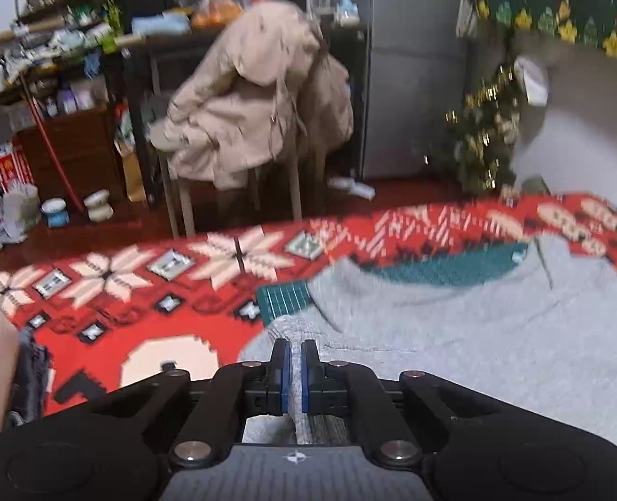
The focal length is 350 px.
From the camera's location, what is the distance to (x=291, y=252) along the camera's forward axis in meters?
0.323

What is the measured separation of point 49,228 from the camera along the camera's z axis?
1309 mm

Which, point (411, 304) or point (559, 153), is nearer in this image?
point (411, 304)

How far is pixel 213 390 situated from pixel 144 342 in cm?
17.5

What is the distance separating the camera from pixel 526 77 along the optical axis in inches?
39.47

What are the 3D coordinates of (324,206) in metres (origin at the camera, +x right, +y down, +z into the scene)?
(0.067, -0.180, 1.422)

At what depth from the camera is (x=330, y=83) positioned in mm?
866

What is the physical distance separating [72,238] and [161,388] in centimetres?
153.0

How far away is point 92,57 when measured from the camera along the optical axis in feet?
3.542

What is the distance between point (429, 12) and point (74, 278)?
1.557 meters

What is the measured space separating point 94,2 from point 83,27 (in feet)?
0.534

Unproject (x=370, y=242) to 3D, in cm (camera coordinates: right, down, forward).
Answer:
(6.1, -0.8, 34.1)

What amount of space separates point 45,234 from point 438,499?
175.7cm

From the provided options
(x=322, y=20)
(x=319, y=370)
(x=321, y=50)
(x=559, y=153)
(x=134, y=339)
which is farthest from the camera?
(x=322, y=20)

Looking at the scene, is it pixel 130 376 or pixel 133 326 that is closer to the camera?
pixel 130 376

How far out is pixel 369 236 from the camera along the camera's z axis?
349 mm

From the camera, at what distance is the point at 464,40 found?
1261mm

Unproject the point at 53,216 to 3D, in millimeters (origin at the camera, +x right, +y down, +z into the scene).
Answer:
(-1175, -173, 1301)

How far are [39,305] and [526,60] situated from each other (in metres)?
1.505

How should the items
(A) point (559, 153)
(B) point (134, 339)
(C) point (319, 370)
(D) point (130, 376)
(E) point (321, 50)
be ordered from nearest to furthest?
(C) point (319, 370)
(D) point (130, 376)
(B) point (134, 339)
(E) point (321, 50)
(A) point (559, 153)

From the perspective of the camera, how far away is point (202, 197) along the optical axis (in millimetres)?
1526

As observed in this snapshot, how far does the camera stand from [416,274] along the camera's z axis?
29.3 cm
